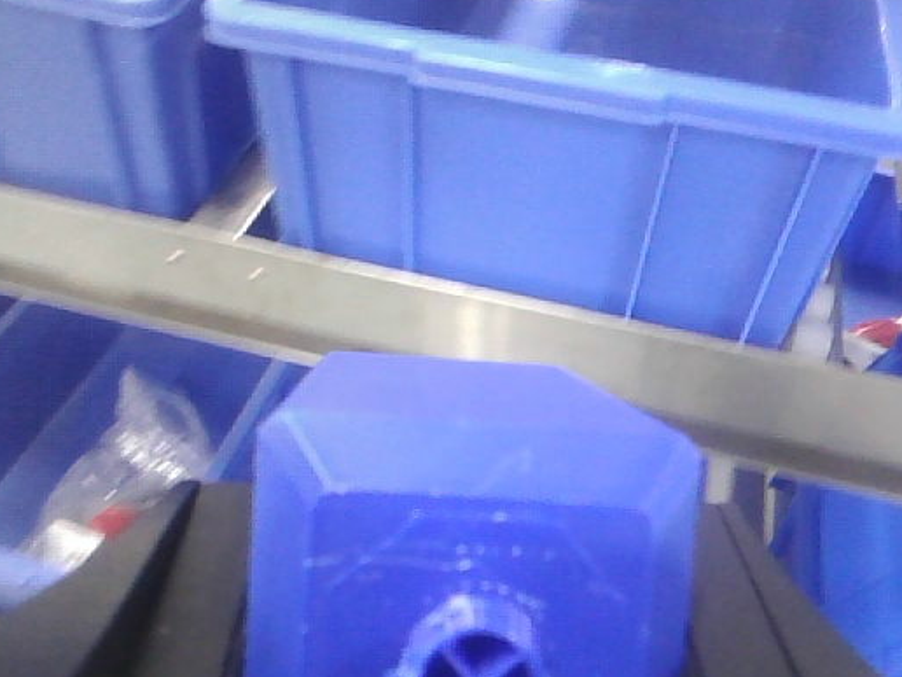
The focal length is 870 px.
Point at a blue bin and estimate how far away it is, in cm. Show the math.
Location: (656, 154)
Opposite edges: (273, 167), (873, 167)
Span in pixels = 873 − 273 = 600 px
Physical span ≈ 30.9 cm
Distance from the camera = focal length × physical span / span in pixels = 870 × 30.9 / 600 = 44.8 cm
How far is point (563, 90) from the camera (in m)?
0.410
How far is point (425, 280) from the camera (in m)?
0.495
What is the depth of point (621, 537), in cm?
7.9
